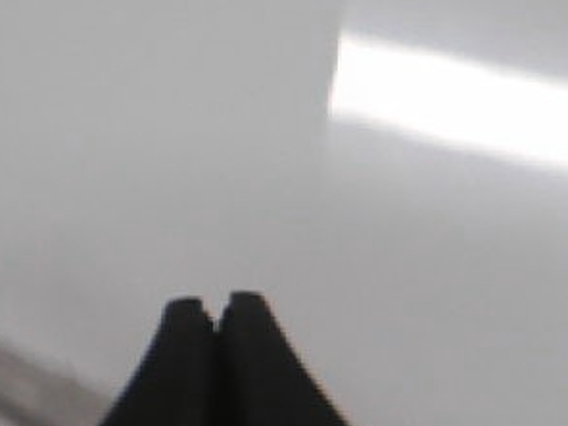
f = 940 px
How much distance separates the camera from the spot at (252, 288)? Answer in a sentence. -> The depth of the spot at (252, 288) is 18.4 cm.
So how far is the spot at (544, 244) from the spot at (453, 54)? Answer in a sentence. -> The Euclidean distance from the spot at (544, 244) to the spot at (453, 54) measures 4.1 cm.
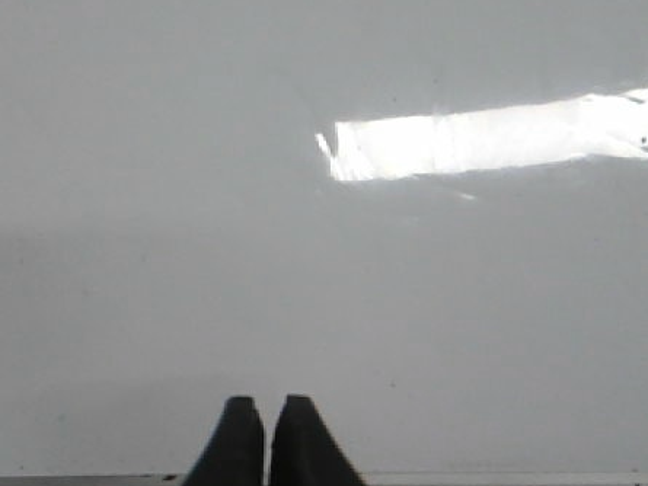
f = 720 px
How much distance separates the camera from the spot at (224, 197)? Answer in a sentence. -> The depth of the spot at (224, 197) is 16.5 cm.
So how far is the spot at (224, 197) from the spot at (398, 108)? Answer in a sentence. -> The Euclidean distance from the spot at (224, 197) to the spot at (398, 108) measures 4.5 cm.
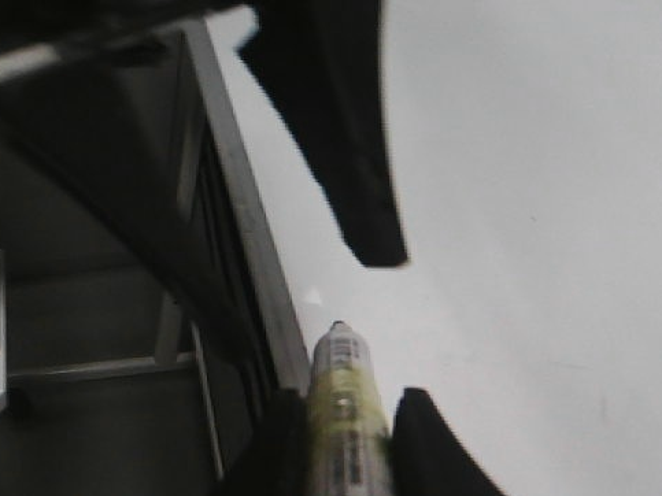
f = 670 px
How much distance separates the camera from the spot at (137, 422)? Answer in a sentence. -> The depth of the spot at (137, 422) is 117.3 cm.
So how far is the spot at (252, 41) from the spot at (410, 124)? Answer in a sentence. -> The Euclidean distance from the spot at (252, 41) to the spot at (410, 124) measures 24.2 cm.
